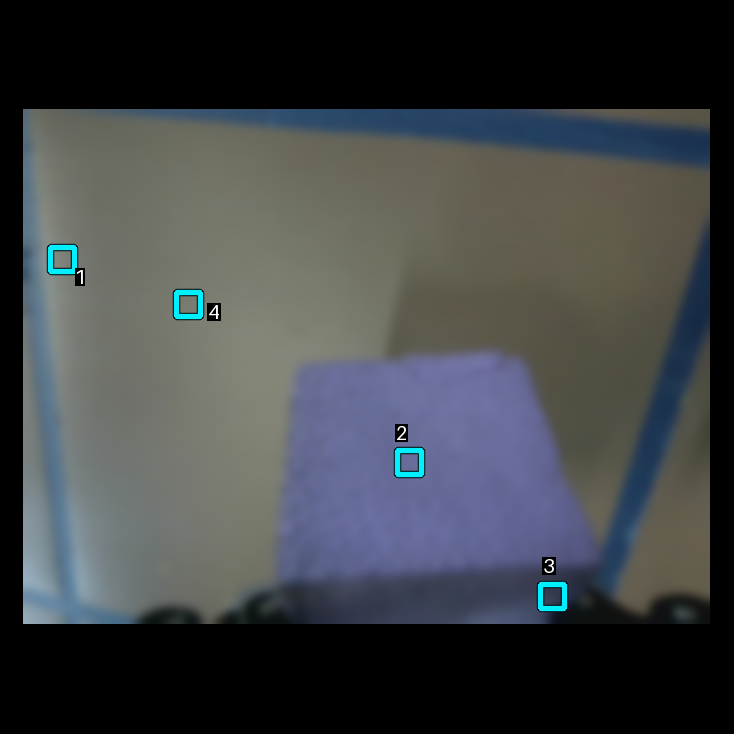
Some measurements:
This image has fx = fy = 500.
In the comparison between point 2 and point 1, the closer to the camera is point 2.
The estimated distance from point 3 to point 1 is 20.4 centimeters.
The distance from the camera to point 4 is 18.9 centimeters.
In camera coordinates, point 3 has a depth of 10.8 centimeters.
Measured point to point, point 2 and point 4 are 11.7 centimeters apart.
